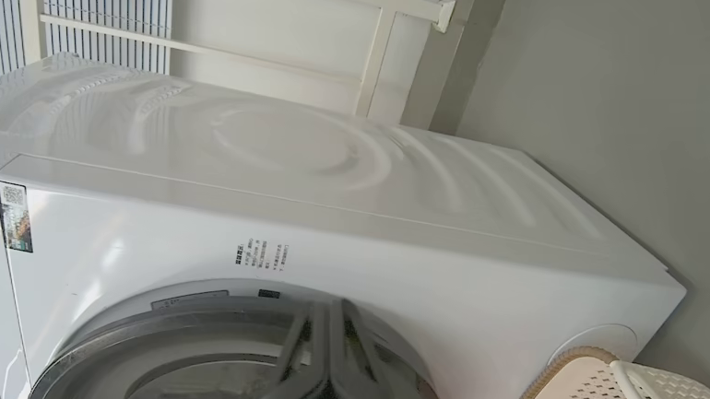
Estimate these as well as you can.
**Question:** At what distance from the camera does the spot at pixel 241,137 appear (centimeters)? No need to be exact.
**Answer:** 60 cm.

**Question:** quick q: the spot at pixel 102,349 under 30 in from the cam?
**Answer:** Yep.

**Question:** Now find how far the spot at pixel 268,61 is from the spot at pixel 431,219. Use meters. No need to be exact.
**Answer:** 0.99 m.

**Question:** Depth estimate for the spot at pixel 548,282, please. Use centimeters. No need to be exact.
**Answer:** 48 cm.

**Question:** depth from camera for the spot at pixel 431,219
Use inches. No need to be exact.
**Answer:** 20 in.

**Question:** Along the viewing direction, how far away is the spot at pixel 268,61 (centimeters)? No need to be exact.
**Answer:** 134 cm.

